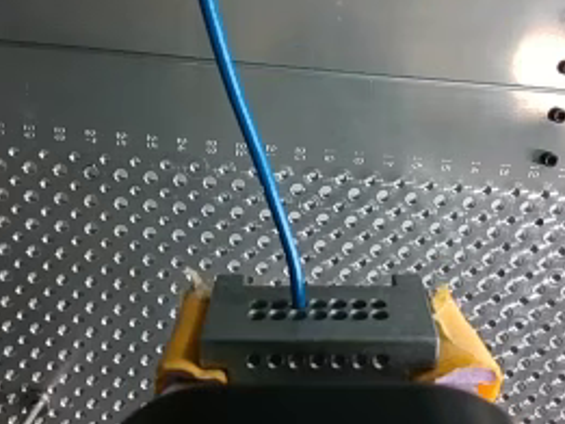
### Work out whether the point at x=92, y=403 or the point at x=563, y=27 is the more distant one.
The point at x=92, y=403

### camera to the point at x=310, y=232 distance pls
45.9 cm

### How much distance lies between the point at x=92, y=403 and the point at x=364, y=11, point to point?
34.9 cm

### Give me the range from the camera to the point at x=364, y=11.
41.2 cm

### How far is the point at x=392, y=35 from where the picture was taken?
41.5 cm

### does the point at x=161, y=232 sit further than 77 cm away from the lens
Write 1 for yes and 0 for no.
0

